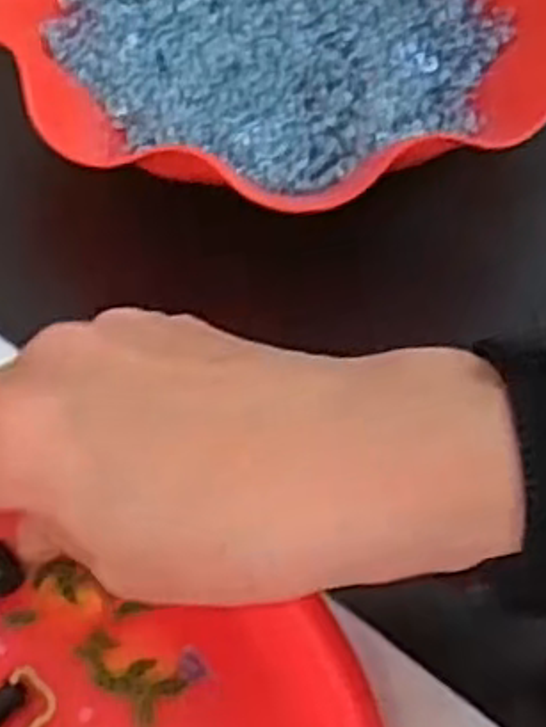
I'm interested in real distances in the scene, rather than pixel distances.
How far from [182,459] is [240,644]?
11.4 cm

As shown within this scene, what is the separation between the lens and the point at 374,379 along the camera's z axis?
0.246 meters

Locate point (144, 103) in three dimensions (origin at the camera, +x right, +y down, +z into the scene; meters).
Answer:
(-0.049, -0.098, 0.425)

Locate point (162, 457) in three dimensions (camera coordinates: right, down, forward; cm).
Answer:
(-2.4, 2.0, 24.1)

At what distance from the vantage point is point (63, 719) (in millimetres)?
321

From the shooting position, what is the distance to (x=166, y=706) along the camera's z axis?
324 mm

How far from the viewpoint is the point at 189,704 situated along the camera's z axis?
32.4 centimetres

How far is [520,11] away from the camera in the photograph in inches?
17.17

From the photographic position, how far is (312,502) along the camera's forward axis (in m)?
0.235

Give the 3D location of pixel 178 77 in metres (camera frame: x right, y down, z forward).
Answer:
(-0.037, -0.110, 0.436)

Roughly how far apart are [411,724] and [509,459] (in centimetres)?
13.0

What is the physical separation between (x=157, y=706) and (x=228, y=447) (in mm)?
121

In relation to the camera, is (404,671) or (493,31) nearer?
(404,671)

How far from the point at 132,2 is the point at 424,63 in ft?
0.391

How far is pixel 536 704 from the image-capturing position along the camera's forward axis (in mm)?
560

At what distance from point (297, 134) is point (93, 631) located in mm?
201

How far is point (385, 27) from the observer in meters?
0.456

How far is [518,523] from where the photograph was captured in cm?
22.9

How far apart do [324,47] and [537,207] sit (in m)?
0.253
